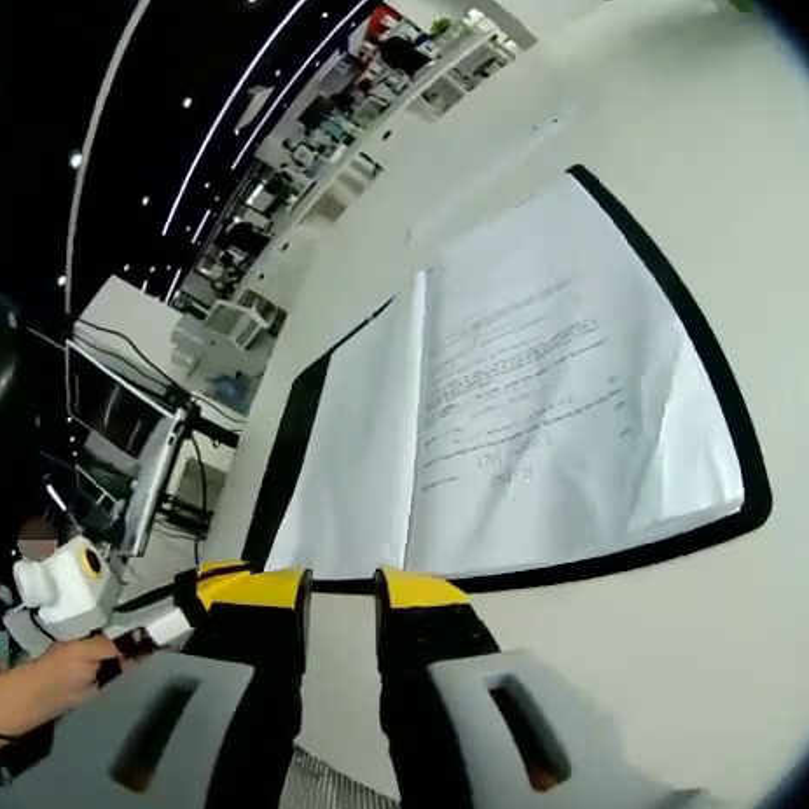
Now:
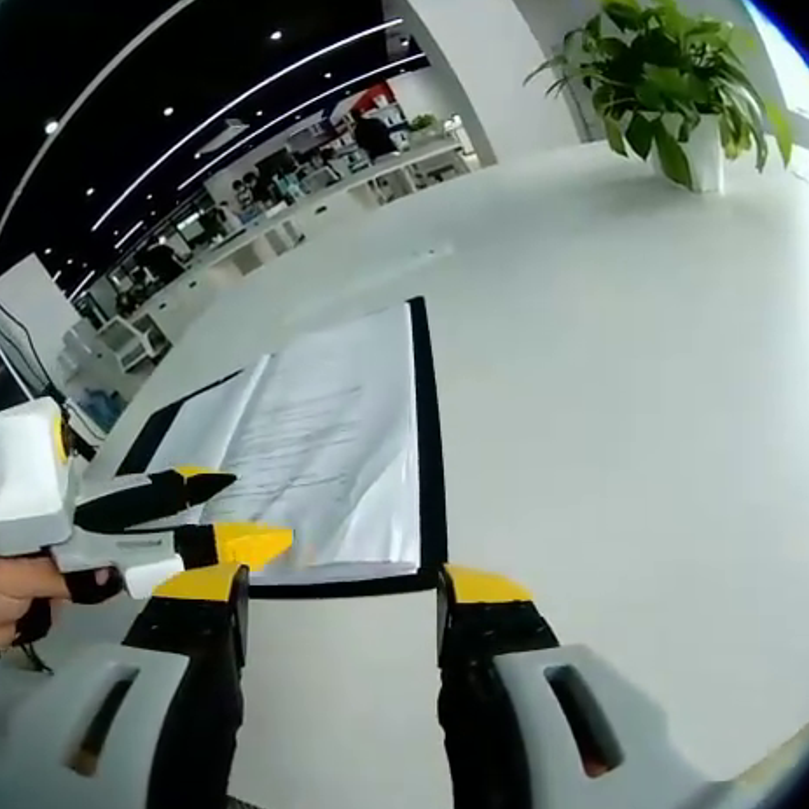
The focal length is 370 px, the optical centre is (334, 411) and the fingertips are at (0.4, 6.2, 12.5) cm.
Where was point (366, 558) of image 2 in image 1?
[693, 507]
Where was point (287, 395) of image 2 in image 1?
[480, 306]
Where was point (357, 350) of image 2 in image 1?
[541, 235]
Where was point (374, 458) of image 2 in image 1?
[650, 361]
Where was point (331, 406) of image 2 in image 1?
[543, 309]
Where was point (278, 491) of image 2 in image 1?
[526, 434]
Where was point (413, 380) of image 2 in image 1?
[635, 255]
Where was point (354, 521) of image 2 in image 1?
[665, 457]
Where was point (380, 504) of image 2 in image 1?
[685, 426]
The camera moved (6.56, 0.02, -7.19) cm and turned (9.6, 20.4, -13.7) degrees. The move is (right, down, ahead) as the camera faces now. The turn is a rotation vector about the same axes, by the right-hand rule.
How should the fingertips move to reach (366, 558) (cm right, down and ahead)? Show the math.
Match in image 1: (693, 507)
Lens distortion: too large to triangulate
Estimated depth ≈ 18.1 cm
Right of the camera ≈ 1.6 cm
Down from the camera ≈ 7.6 cm
Offset = (right, down, depth) - fingertips = (1.6, 7.6, 18.1) - (0.4, 6.2, 12.5) = (1.2, 1.4, 5.6) cm
Would the fingertips close on that exact spot? no
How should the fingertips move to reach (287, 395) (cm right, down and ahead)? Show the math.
Match in image 1: (480, 306)
Lens distortion: too large to triangulate
Estimated depth ≈ 36.1 cm
Right of the camera = (x - centre x) × depth / focal length = (287 - 334) × 36.1 / 370 = -4.6 cm
Down from the camera = (y - centre y) × depth / focal length = (395 - 411) × 36.1 / 370 = -1.6 cm
Offset = (right, down, depth) - fingertips = (-4.6, -1.6, 36.1) - (0.4, 6.2, 12.5) = (-5.0, -7.8, 23.6) cm
Would the fingertips close on that exact spot? no
